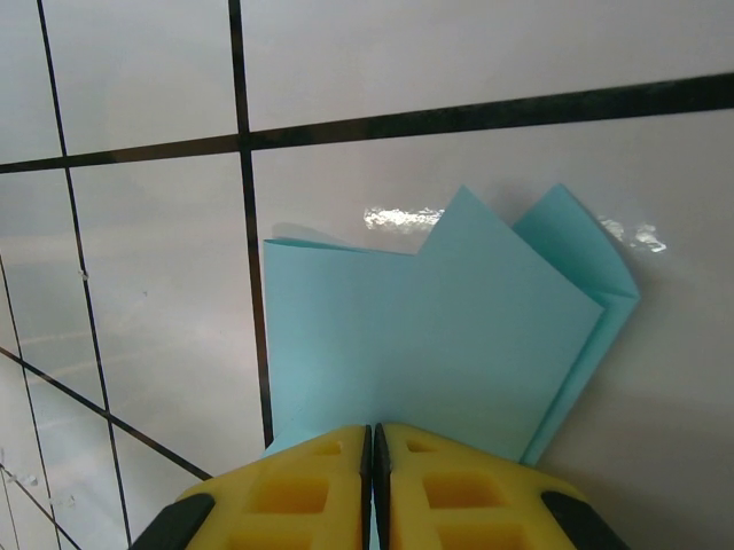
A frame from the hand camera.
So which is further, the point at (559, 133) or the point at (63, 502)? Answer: The point at (63, 502) is farther.
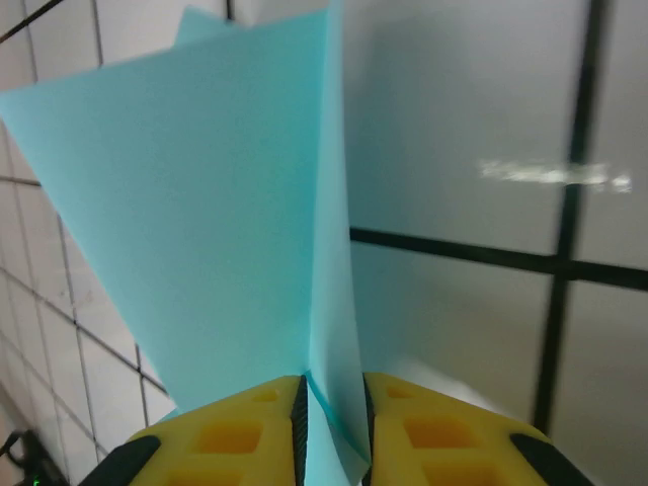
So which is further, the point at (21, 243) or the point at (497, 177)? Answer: The point at (21, 243) is farther.
